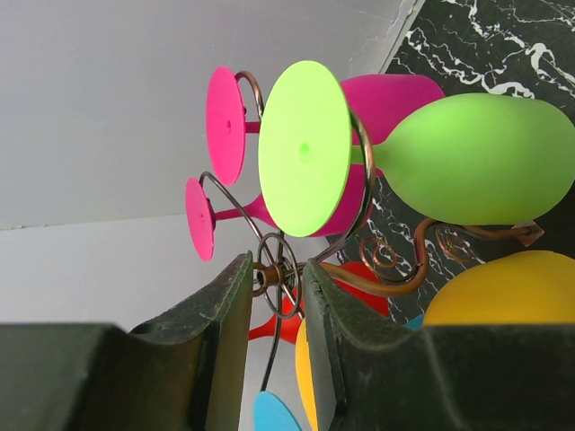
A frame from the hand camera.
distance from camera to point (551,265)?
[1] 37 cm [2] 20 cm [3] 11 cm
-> 2
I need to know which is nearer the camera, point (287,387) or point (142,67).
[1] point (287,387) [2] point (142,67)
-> 2
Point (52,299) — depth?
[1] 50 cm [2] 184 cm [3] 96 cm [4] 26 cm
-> 1
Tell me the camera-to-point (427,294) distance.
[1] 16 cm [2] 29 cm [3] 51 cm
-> 3
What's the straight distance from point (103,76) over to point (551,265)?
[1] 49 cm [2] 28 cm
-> 1
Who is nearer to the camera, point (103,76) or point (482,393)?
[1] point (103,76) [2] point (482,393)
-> 2
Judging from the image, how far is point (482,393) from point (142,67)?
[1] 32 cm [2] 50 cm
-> 2
